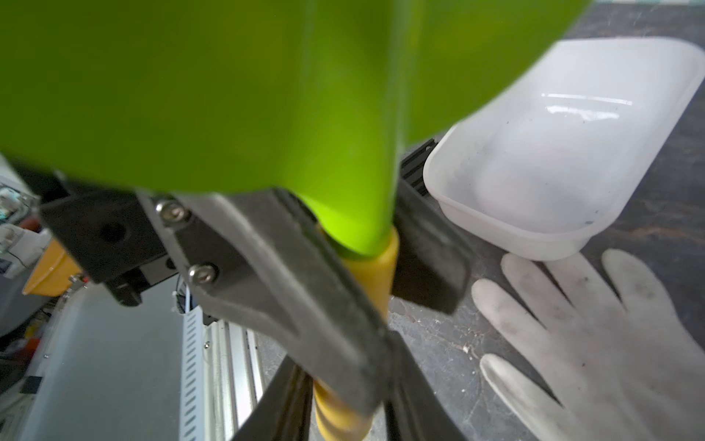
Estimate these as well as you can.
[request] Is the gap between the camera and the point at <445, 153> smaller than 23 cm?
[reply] no
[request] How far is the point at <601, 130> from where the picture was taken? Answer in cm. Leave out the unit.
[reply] 28
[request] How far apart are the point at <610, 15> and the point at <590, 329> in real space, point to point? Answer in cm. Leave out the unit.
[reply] 45
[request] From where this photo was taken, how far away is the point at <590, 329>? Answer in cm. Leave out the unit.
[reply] 20
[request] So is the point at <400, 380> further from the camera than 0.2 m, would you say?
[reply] no
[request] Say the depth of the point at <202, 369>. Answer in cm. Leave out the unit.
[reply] 35
